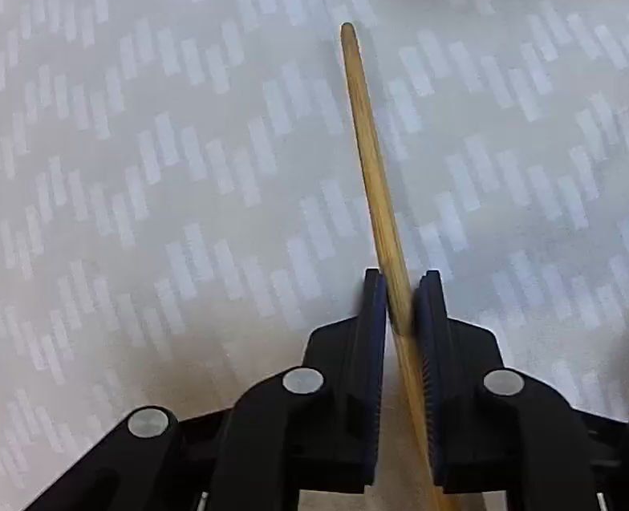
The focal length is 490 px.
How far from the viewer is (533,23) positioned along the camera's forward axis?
12.7cm

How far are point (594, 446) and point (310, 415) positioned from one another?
0.048 m

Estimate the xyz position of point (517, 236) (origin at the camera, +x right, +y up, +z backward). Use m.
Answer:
(0.055, 0.004, -0.127)

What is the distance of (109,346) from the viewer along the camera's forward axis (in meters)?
0.141

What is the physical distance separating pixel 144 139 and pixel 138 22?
40 mm

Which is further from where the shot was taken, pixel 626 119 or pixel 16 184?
pixel 16 184

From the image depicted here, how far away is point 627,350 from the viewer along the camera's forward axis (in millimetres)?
123

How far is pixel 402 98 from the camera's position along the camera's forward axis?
0.131 m

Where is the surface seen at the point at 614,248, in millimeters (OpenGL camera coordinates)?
(85, -1, -124)

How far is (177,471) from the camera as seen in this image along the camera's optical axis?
0.245 ft

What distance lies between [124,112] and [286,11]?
5.9cm

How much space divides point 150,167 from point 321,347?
0.078 m

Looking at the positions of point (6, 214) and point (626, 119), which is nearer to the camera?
point (626, 119)

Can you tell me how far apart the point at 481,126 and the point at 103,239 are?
0.116m

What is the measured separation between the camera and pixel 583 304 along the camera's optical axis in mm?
125

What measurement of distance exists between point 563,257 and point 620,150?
38 mm

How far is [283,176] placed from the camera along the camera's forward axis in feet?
0.443

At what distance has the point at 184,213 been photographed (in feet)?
0.455

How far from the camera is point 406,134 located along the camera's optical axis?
0.430 feet

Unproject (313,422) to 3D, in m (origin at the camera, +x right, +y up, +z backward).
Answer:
(-0.001, -0.028, -0.081)
